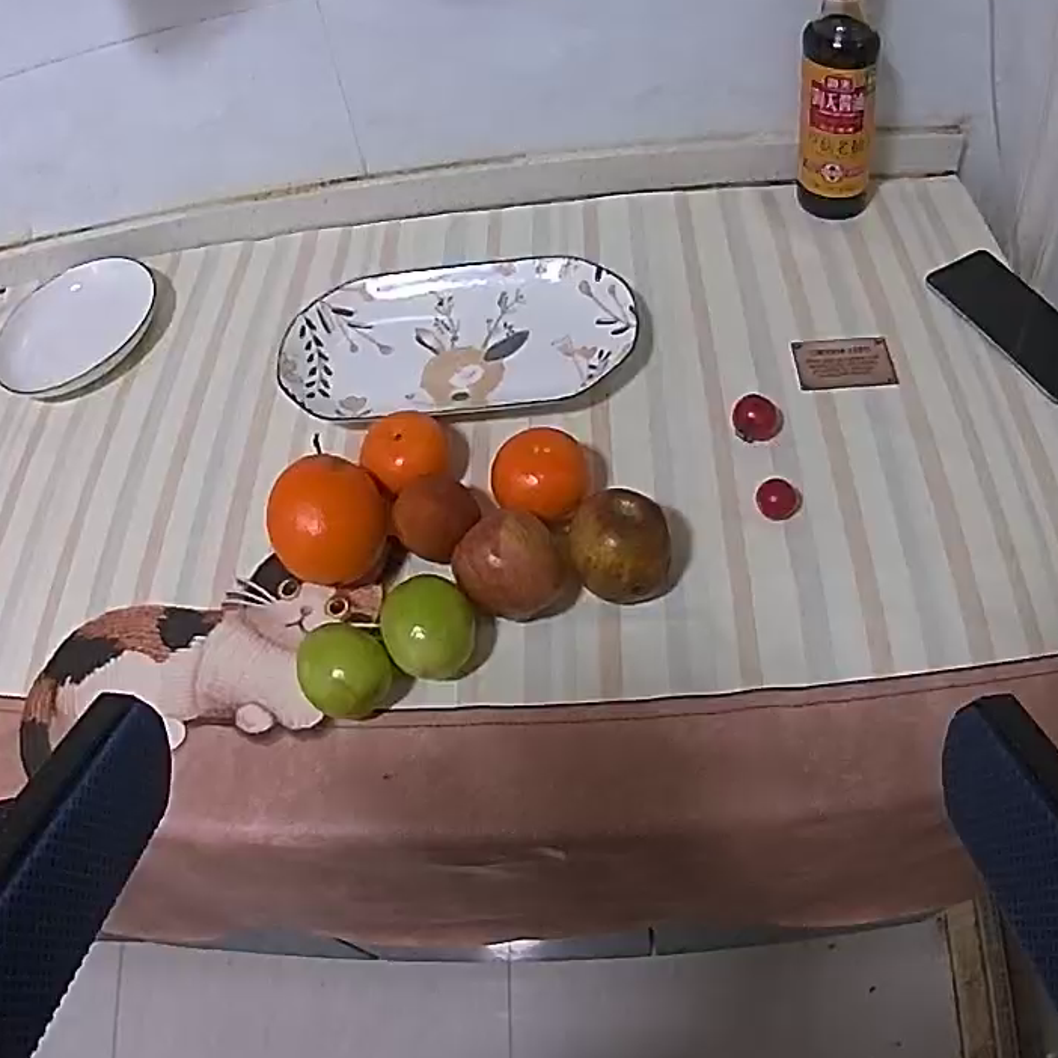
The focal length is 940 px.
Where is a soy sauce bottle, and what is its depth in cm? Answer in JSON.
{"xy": [840, 89], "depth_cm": 67.7}
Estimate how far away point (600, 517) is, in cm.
54.3
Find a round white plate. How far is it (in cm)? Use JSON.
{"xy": [76, 323], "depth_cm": 80.2}
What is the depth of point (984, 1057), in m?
0.913
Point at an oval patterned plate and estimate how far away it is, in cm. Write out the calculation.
Pixel: (464, 335)
Opposite edges: (276, 360), (640, 324)
Size in the image = √((640 − 276)² + (360 − 324)²) = 366 px
Real size ≈ 28.2 cm
Depth = focal length × real size / size in the image = 940 × 28.2 / 366 = 72.4 cm
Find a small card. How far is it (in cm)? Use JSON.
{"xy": [843, 363], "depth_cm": 66.9}
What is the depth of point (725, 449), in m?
0.632
